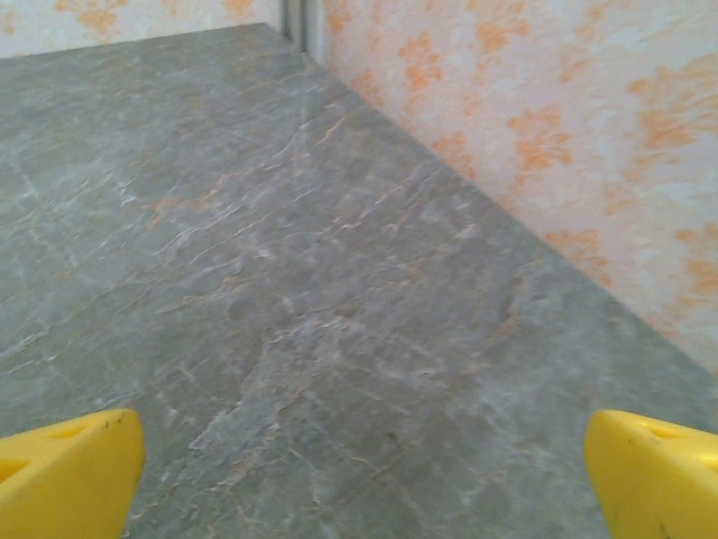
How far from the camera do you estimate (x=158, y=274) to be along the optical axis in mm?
247

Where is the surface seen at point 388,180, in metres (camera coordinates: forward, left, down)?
(0.328, -0.019, -0.064)

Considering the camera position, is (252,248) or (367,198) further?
(367,198)

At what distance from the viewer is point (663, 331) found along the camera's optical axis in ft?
0.961

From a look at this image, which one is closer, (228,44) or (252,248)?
(252,248)

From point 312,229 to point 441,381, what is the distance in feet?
0.414

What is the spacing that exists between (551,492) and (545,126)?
0.239 meters

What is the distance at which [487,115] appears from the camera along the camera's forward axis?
354mm

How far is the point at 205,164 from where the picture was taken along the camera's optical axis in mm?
319

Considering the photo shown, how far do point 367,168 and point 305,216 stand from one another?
0.072m

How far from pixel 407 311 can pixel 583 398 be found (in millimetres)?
100

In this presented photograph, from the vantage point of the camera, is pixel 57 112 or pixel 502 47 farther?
pixel 57 112

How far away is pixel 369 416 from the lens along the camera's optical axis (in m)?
0.204

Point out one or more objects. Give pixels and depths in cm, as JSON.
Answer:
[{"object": "wall", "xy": [539, 125], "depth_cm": 31.7}]

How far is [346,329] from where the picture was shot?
0.235m

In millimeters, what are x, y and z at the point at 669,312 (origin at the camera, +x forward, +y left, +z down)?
(283, -199, 30)

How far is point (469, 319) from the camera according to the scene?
248mm

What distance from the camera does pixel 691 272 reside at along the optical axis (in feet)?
0.864
